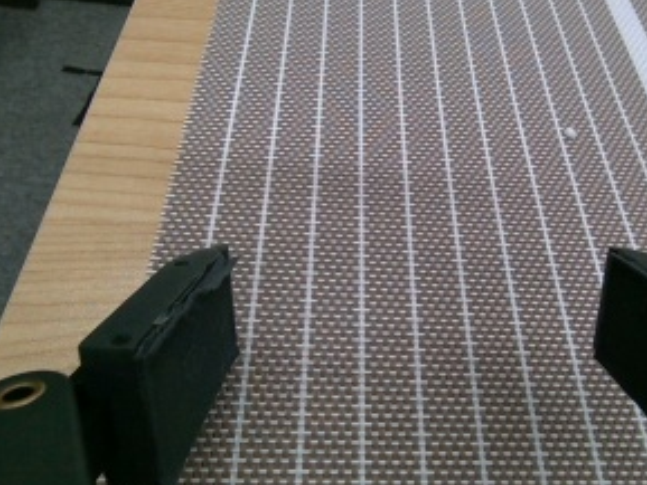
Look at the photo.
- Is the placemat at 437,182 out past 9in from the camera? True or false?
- False
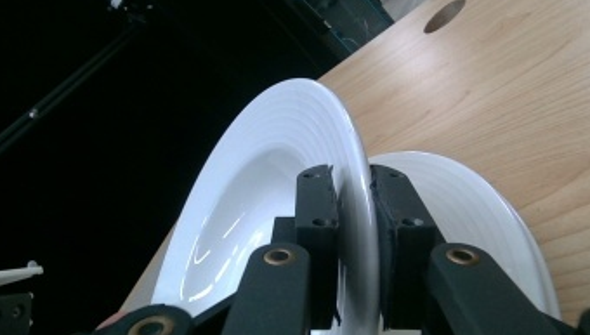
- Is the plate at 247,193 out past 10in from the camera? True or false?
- False
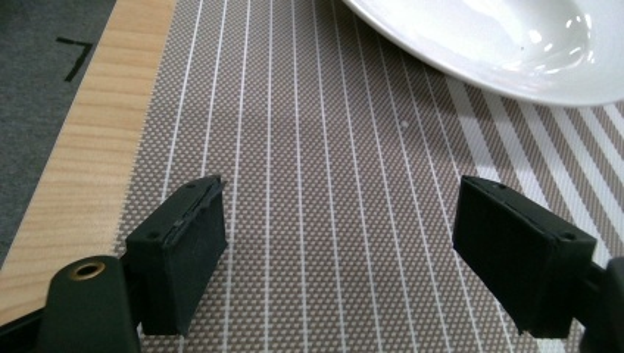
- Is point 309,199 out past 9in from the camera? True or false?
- False
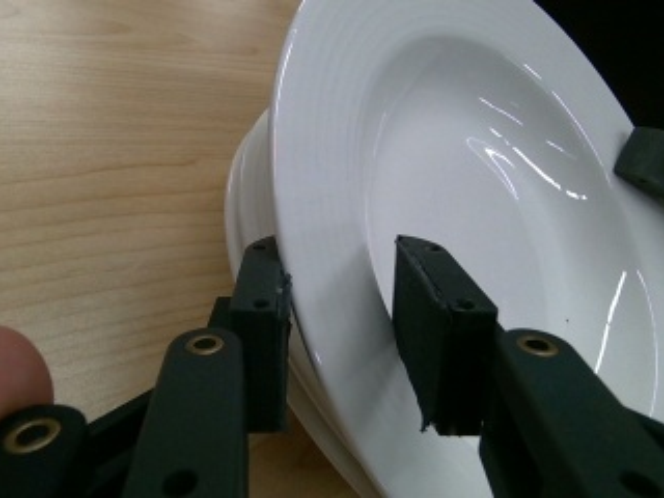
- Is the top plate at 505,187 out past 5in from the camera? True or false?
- True
